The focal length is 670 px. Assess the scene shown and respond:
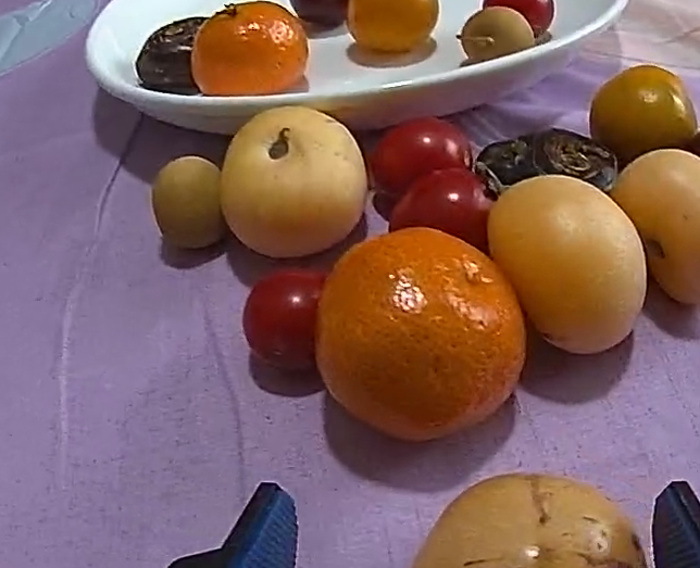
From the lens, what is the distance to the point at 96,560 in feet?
0.483

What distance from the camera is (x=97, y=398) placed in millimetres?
183

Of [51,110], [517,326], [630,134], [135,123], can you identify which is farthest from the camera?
[51,110]

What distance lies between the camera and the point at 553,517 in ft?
0.342

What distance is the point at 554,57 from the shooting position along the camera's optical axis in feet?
0.712

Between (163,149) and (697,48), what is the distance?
247 mm

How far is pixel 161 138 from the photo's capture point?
27.3cm

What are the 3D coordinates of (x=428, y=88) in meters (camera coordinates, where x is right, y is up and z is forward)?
(0.023, 0.062, 0.205)

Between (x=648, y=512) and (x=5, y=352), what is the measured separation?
0.196 m

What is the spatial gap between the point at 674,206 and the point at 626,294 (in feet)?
0.099

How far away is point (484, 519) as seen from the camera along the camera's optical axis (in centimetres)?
10.9

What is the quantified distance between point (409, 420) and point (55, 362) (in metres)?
0.120

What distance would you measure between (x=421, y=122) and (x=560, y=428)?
4.10 inches

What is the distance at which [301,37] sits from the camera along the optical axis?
24.7cm

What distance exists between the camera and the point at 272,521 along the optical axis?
0.108 meters

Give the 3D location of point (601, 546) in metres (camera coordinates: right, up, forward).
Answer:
(0.041, -0.044, 0.100)

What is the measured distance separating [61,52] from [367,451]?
34.4 centimetres

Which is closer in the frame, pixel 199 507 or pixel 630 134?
pixel 199 507

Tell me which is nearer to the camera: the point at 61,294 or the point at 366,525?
the point at 366,525

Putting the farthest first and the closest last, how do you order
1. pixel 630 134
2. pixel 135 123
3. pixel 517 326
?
pixel 135 123, pixel 630 134, pixel 517 326

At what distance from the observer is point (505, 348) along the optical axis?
0.137m

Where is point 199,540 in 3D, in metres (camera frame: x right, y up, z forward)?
(-0.037, -0.059, 0.148)

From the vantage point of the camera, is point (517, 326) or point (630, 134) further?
point (630, 134)
